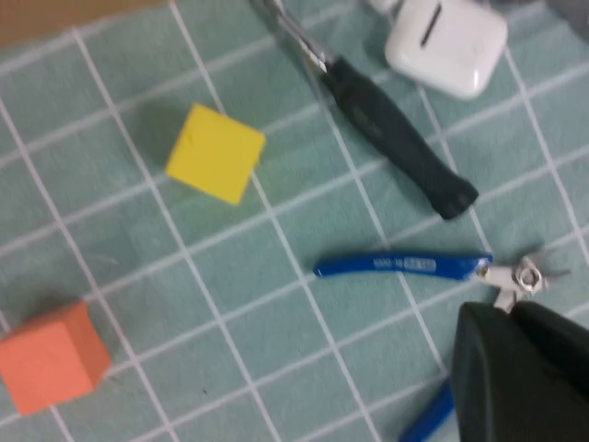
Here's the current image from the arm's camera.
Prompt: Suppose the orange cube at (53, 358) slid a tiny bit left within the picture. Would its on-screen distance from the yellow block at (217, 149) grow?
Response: yes

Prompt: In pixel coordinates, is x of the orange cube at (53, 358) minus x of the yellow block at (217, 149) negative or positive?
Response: negative

